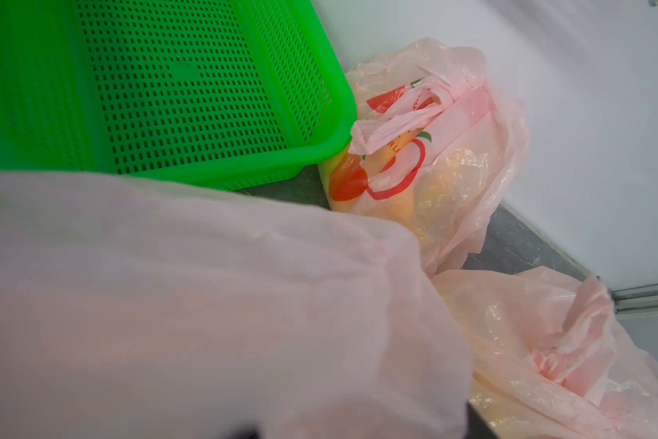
Operator: In the gripper's frame of reference, is the thin pink plastic bag at (x=586, y=408) up or down from the jaws' axis, and how much in cm?
Robot: 8.0 cm down
Operator: For this image, determine the depth of the thin pink plastic bag at (x=586, y=408). [cm]
Robot: roughly 16.9 cm
Operator: Test item: indicate whether the thin pink plastic bag at (x=586, y=408) is located left or right of the gripper.
Robot: right
